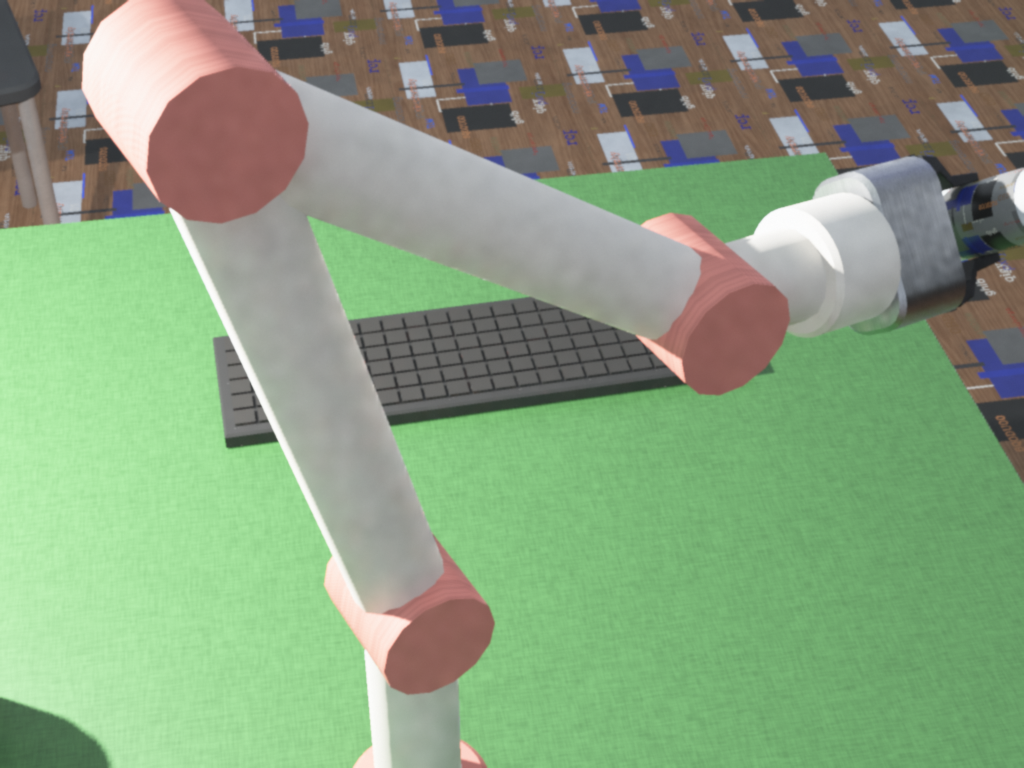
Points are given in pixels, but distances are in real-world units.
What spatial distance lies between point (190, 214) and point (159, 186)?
1.9cm

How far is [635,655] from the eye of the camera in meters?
1.139

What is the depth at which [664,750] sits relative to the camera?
1077 mm

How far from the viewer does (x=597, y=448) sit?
130.3cm

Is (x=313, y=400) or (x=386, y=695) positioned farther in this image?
(x=386, y=695)

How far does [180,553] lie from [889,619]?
511 millimetres

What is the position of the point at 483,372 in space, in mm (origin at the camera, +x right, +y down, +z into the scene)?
(-23, -9, 1349)

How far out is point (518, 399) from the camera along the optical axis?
4.375 feet

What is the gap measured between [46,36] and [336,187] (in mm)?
3211

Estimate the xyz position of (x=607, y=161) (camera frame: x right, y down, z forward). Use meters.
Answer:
(0.188, -0.439, 3.275)

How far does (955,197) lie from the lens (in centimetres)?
97.4

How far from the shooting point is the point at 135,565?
1.205 m

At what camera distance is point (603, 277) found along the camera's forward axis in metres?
0.789

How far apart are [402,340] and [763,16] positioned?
258.2cm

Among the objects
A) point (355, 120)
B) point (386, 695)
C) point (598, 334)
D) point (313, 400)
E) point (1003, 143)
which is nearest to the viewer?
point (355, 120)

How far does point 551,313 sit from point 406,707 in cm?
54.6

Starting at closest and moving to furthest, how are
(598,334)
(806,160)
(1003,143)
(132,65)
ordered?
(132,65)
(598,334)
(806,160)
(1003,143)

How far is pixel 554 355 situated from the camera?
137.1cm

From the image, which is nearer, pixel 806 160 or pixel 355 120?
pixel 355 120

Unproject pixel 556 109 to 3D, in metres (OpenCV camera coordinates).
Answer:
(0.092, -0.567, 3.431)

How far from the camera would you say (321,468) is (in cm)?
79.0

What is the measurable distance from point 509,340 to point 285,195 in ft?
2.305
